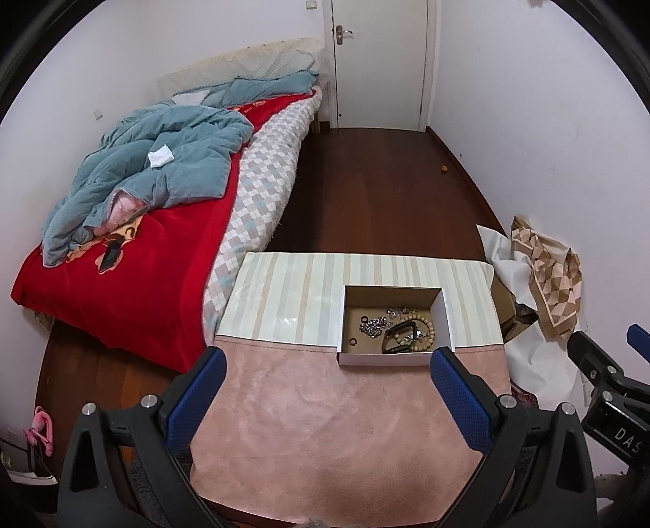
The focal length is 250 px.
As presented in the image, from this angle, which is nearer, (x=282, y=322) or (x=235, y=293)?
(x=282, y=322)

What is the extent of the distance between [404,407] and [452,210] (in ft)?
4.248

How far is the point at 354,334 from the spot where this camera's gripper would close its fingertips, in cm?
32.0

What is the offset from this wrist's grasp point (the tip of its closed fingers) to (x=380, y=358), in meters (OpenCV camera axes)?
(0.082, 0.090, 0.226)

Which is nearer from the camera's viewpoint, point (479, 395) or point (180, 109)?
point (479, 395)

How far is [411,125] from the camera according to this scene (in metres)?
2.011

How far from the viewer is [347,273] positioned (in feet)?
1.706

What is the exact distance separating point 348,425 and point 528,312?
82.5 cm

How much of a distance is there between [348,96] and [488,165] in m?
1.392

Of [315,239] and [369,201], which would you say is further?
[369,201]

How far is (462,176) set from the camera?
1.493m

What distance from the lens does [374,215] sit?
50.95 inches

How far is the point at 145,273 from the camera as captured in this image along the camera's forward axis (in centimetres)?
46.9

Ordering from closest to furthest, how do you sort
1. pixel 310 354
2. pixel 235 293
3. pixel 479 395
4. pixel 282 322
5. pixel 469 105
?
pixel 479 395 → pixel 310 354 → pixel 282 322 → pixel 235 293 → pixel 469 105

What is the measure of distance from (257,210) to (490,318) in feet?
2.067

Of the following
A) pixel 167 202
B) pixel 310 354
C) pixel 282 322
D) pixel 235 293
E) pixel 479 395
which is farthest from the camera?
pixel 167 202

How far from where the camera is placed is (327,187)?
1.463 m

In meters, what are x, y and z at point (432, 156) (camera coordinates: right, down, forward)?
(0.850, -0.964, 1.722)

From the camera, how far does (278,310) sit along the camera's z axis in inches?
18.69

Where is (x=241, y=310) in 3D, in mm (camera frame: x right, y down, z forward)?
(-171, 70, 476)

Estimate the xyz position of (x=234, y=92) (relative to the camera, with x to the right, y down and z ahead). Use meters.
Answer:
(-0.719, -1.420, 1.449)

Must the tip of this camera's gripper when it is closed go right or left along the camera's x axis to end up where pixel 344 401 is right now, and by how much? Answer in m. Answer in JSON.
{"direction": "right", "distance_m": 0.029}

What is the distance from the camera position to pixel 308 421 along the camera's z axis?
13.80 inches

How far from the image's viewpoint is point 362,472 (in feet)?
0.964

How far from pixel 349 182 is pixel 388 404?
1393mm

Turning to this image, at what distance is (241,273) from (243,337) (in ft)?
0.497

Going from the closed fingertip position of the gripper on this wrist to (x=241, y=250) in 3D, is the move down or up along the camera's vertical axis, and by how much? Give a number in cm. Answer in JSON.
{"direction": "up", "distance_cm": 9.3}
